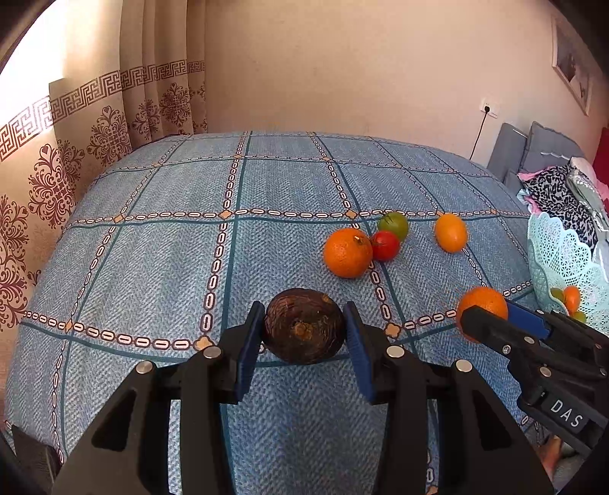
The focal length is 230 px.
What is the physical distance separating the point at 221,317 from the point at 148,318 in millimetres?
56

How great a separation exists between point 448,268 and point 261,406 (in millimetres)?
201

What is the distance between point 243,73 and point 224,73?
3.30 inches

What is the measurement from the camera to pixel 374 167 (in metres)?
0.331

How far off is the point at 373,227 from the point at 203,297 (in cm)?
17.0

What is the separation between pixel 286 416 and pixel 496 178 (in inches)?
24.27

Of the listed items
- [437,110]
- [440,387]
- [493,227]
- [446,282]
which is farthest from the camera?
[437,110]

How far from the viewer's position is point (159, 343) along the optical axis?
124mm

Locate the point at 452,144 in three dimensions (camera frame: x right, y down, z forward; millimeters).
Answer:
(884, -619, 1063)

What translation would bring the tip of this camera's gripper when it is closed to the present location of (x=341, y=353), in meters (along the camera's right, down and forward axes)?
(0.026, 0.032, 0.009)

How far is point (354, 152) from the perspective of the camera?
1.198ft

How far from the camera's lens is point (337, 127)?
3.304ft

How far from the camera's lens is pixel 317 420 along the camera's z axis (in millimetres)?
108

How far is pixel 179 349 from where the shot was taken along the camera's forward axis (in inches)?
4.81

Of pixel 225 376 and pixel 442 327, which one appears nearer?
pixel 225 376

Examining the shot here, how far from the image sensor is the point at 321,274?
183 millimetres

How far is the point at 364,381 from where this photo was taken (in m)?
0.073

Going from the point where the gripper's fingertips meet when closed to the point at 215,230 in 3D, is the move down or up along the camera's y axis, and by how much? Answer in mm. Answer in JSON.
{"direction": "up", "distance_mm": 52}

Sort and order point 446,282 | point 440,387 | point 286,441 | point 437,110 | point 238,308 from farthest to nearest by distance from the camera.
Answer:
1. point 437,110
2. point 446,282
3. point 238,308
4. point 286,441
5. point 440,387

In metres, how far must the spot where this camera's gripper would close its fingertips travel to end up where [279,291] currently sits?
0.039

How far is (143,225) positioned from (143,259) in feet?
0.161

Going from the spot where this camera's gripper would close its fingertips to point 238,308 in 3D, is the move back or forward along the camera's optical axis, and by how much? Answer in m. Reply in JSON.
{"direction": "forward", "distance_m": 0.020}

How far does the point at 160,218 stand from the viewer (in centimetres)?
20.1

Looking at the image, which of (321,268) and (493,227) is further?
(493,227)

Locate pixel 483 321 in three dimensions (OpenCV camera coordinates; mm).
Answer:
(104, 41, 99)

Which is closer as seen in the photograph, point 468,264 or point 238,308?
point 238,308

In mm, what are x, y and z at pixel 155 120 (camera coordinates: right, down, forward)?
(-383, -338, 455)
